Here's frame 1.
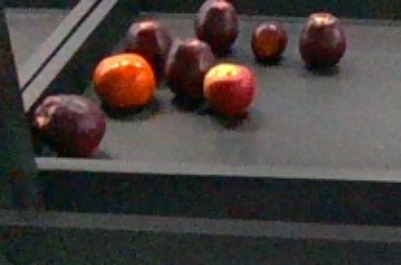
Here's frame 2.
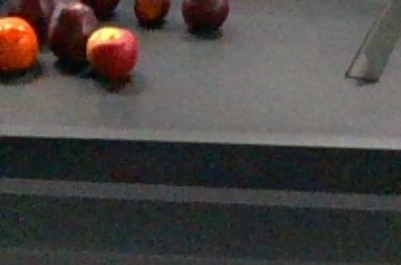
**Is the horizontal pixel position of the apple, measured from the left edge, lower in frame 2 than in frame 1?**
Yes.

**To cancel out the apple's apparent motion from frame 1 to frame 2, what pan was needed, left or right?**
Left.

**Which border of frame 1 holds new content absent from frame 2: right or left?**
Left.

